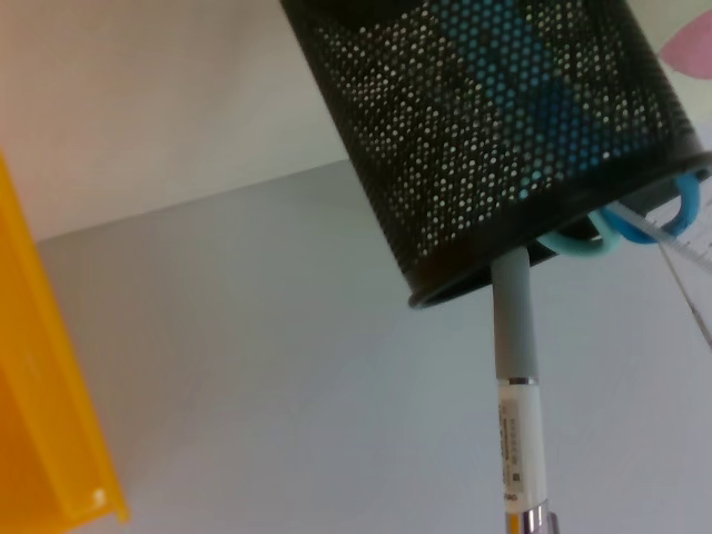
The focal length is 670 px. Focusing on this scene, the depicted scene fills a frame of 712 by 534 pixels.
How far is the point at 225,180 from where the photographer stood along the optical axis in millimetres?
330

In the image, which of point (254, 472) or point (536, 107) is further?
point (254, 472)

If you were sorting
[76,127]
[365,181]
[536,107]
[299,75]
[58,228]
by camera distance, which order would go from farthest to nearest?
[58,228], [299,75], [76,127], [365,181], [536,107]

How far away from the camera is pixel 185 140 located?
0.885ft

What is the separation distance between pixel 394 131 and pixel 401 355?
8.24 inches

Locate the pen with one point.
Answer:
(520,389)

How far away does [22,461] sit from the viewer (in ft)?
0.878

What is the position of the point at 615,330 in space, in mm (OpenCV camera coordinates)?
(150, 37, 405)

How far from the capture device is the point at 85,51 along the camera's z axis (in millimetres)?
191

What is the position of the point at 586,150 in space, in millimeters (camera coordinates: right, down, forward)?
(46, -24, 140)

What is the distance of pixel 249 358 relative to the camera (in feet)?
1.066

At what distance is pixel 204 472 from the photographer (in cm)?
30.1

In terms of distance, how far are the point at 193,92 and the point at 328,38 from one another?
8.5 cm

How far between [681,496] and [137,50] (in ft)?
1.175

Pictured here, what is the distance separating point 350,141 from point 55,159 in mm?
125

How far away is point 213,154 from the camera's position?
293mm

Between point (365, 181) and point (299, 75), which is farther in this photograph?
point (299, 75)

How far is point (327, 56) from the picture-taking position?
0.171 m
